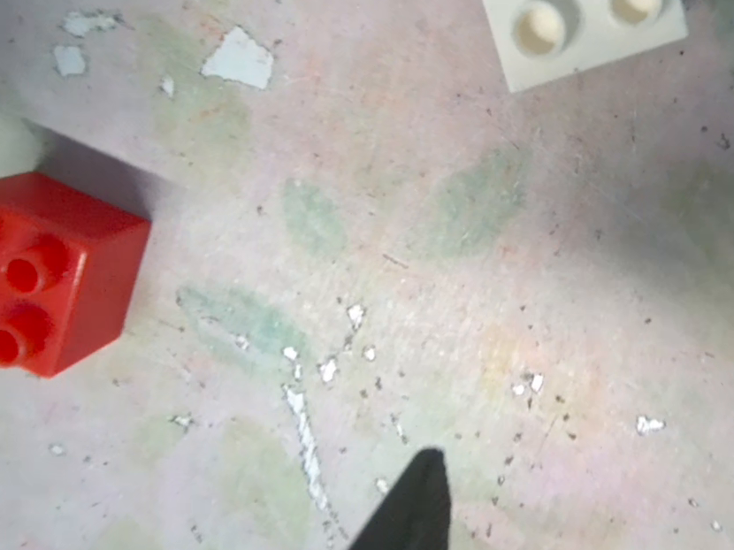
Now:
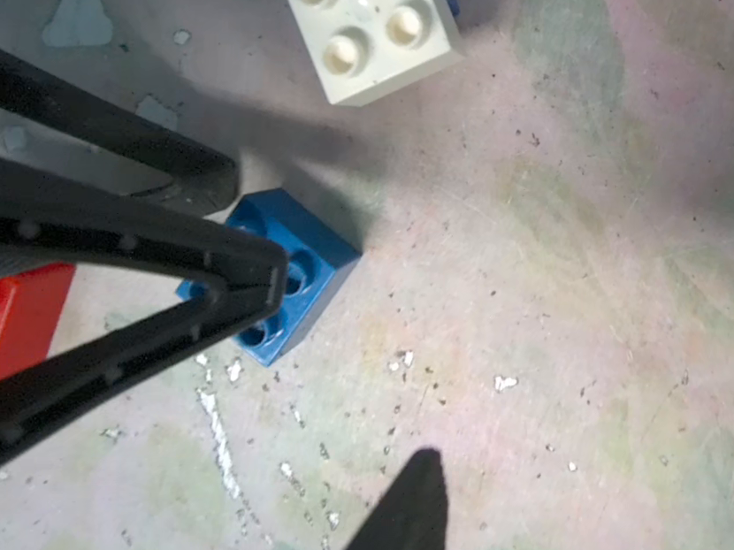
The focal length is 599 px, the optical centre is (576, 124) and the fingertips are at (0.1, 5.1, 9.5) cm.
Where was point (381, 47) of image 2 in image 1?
[593, 22]
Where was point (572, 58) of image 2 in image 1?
out of view
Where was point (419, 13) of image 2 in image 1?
out of view
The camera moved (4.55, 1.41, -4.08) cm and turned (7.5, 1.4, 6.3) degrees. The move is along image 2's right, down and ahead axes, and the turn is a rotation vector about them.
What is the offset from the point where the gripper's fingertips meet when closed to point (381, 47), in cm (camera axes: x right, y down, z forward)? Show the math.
Match in image 1: (593, 22)
Lens distortion: small
With the camera's turn undone = (593, 22) rotated by (-7.5, -1.4, -6.3) degrees = (571, 101)
Parallax in x = 571 - 381 = 190 px
Pixels from centre = 571 - 576 = -5 px
Depth = (focal length · move right - pixels from centre · move ahead) / parallax = (599 · 4.55 - (-5) · (-4.08)) / 190 = (2725.45 - 20.4) / 190 = 2705.05 / 190 = 14.2 cm
Right of the camera = (x - centre x) · depth / focal length = (381 - 576) · 14.2 / 599 = -4.6 cm
Down from the camera = (y - centre y) · depth / focal length = (47 - 124) · 14.2 / 599 = -1.8 cm
Offset = (right, down, depth) - fingertips = (-4.6, -1.8, 14.2) - (0.1, 5.1, 9.5) = (-4.7, -6.9, 4.7) cm
If I closed now, would that point be between the fingertips? no
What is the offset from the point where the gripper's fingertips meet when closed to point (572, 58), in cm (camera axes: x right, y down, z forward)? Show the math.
Match in image 1: out of view, so can't triangulate
Depth by eye ≈ 18.2 cm
Right of the camera = (x - centre x) · depth / focal length = (572 - 576) · 18.2 / 599 = -0.1 cm
Down from the camera = (y - centre y) · depth / focal length = (58 - 124) · 18.2 / 599 = -2.0 cm
Offset = (right, down, depth) - fingertips = (-0.1, -2.0, 18.2) - (0.1, 5.1, 9.5) = (-0.2, -7.1, 8.7) cm
If I closed now, would that point be between the fingertips? no
